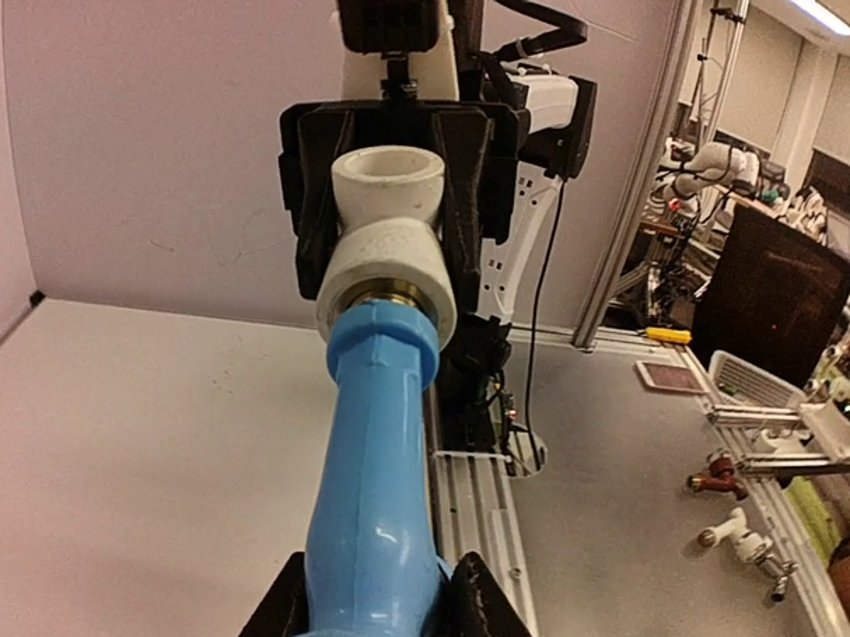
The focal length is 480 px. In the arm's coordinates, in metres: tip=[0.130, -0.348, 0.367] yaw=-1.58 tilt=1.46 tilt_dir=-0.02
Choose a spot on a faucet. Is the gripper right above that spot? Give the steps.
Faucet: at (375, 490)
Where the gripper would land: (391, 568)
Offset right in the image ≈ -0.006 m
Offset up in the image ≈ -0.001 m
Image right, in the arm's axes = (cos(yaw), sin(yaw)) = (cos(-1.58), sin(-1.58)) = (-0.009, -1.000)
Image up, in the arm's axes = (-sin(yaw), cos(yaw)) = (1.000, -0.009)
Move = offset right × image right + offset up × image up = -0.006 × (-0.009, -1.000) + (-0.001) × (1.000, -0.009) = (-0.001, 0.006) m
Goal = tip + move = (0.130, -0.348) + (-0.001, 0.006) = (0.129, -0.342) m
Length of the move = √((-0.001)² + 0.006²) = 0.006 m
Lined up (within 0.02 m)? 0.006 < 0.02, so yes
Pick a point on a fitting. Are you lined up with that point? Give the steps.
Fitting: at (389, 245)
Where the gripper would land: (391, 568)
Offset right in the image ≈ -0.006 m
Offset up in the image ≈ 0.060 m
Image right, in the arm's axes = (cos(yaw), sin(yaw)) = (cos(-1.58), sin(-1.58)) = (-0.009, -1.000)
Image up, in the arm's axes = (-sin(yaw), cos(yaw)) = (1.000, -0.009)
Move = offset right × image right + offset up × image up = -0.006 × (-0.009, -1.000) + 0.060 × (1.000, -0.009) = (0.060, 0.005) m
Goal = tip + move = (0.130, -0.348) + (0.060, 0.005) = (0.190, -0.343) m
Length of the move = √(0.060² + 0.005²) = 0.060 m
Lined up (within 0.02 m)? 0.060 ≥ 0.02, so no
